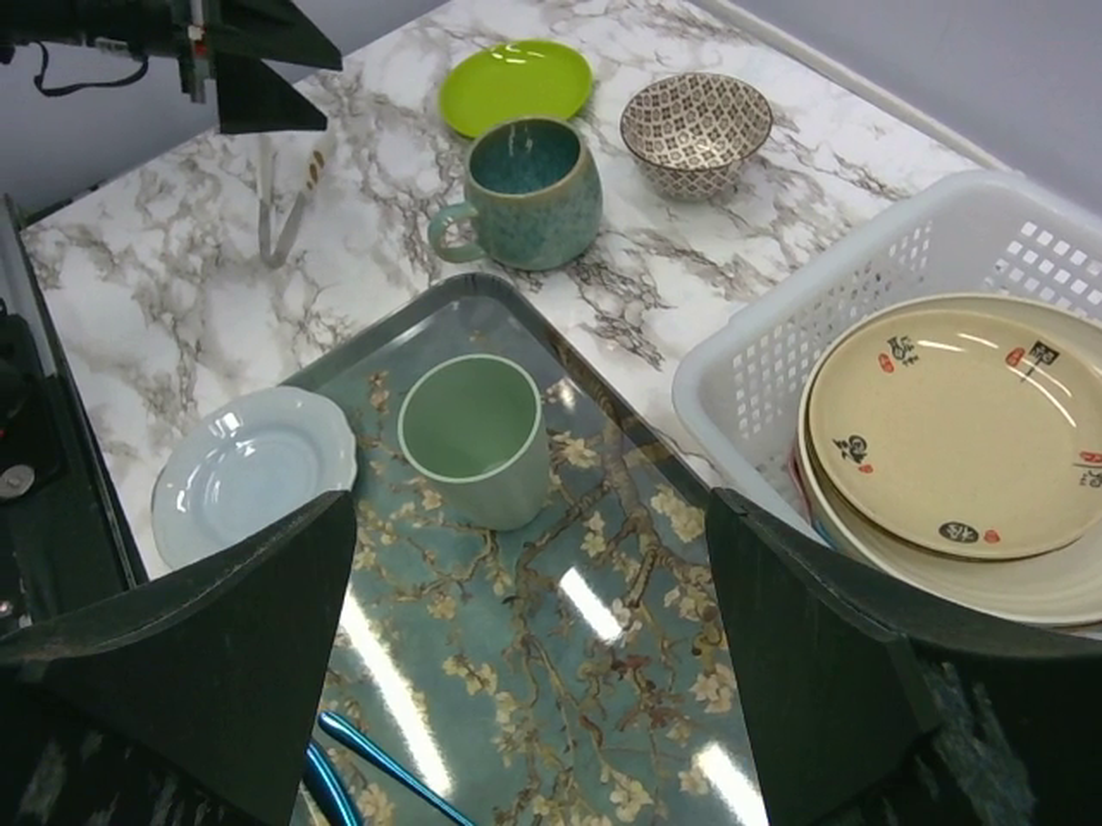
Grasp planning: width of the dark teal mug? Use a full sentence.
To grasp the dark teal mug, the gripper must open about 10.2 centimetres.
distance camera the dark teal mug
Tell me briefly.
The depth at the dark teal mug is 55.3 centimetres.
How far is the white lattice bin from me, looking through this camera? Use a full sentence.
The distance between the lens and the white lattice bin is 41.5 centimetres.
